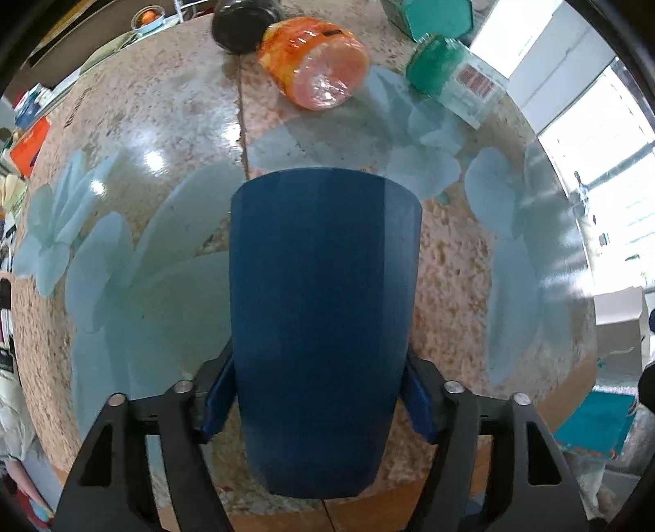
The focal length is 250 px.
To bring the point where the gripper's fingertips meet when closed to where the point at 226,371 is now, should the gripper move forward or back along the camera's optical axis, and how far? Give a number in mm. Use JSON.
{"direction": "back", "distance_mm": 46}

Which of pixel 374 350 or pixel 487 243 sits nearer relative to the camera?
pixel 374 350

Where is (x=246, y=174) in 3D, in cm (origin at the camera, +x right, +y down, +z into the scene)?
(-4.9, -6.3, 14.7)

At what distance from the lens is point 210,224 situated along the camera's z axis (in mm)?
139

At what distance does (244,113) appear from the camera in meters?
0.16

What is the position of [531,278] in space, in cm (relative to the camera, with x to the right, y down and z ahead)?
(16.7, 0.5, 15.0)

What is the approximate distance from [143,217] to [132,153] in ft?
0.23

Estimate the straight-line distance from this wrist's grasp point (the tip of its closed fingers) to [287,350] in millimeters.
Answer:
64

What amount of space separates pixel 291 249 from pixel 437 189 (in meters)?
0.14

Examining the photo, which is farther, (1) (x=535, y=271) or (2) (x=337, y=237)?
(1) (x=535, y=271)

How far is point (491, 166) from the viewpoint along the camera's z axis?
166mm

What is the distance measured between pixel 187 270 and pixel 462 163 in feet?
0.69

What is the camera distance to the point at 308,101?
0.463ft

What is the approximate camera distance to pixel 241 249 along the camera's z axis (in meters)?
0.07

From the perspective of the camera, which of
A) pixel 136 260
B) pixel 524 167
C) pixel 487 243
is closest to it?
pixel 136 260

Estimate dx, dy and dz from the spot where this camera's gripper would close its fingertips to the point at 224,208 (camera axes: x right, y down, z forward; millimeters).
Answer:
(-60, -73, 11)

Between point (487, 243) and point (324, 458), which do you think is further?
point (487, 243)

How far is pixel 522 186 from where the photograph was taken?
0.549ft

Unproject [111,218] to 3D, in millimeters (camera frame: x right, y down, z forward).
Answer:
(-157, -40, 135)

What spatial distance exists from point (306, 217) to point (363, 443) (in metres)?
0.08

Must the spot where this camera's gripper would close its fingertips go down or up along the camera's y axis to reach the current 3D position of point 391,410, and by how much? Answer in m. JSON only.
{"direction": "down", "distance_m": 0.017}

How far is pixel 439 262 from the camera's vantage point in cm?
14.5

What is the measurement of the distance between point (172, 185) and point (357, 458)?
185mm

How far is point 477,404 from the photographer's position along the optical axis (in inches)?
2.40

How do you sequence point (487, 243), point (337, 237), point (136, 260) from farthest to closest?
point (487, 243)
point (136, 260)
point (337, 237)

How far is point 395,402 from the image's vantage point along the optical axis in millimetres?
84

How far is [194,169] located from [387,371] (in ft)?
0.54
